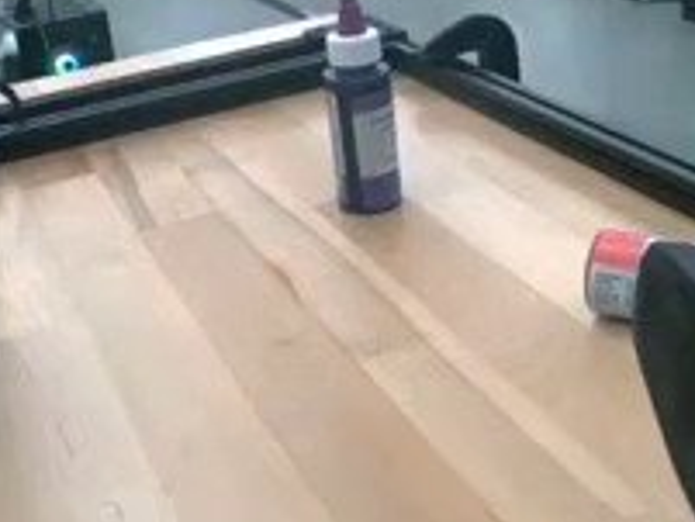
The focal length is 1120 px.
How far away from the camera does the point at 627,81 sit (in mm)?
3076

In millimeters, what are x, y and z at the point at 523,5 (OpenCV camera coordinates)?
(581, -860, 3764)

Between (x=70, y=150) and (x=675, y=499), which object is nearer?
(x=675, y=499)

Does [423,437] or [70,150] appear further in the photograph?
[70,150]

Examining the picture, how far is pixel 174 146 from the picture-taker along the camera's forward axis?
28.60 inches

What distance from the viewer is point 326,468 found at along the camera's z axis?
0.41m

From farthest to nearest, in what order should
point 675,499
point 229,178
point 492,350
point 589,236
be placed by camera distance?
point 229,178 > point 589,236 > point 492,350 > point 675,499

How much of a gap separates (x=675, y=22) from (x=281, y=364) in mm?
3274

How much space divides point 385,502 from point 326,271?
175mm

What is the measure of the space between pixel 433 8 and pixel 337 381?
314.1cm

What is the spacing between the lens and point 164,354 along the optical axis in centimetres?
49.5

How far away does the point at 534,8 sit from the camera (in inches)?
146.77

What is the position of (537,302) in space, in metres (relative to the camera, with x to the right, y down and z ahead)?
(0.081, 0.017, 0.507)

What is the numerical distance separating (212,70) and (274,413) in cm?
43.7

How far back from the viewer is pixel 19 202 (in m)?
0.67

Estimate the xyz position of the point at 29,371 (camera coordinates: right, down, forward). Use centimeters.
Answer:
(-14.2, 4.9, 49.3)

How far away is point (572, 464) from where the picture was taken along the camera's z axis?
40.7cm

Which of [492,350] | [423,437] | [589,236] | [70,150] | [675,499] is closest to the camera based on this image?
[675,499]

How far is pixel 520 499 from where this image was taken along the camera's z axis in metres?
0.39

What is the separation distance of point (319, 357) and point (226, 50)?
44.9 centimetres

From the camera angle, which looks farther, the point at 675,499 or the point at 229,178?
the point at 229,178

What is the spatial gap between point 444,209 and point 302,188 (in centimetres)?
8.9

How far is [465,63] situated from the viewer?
776mm
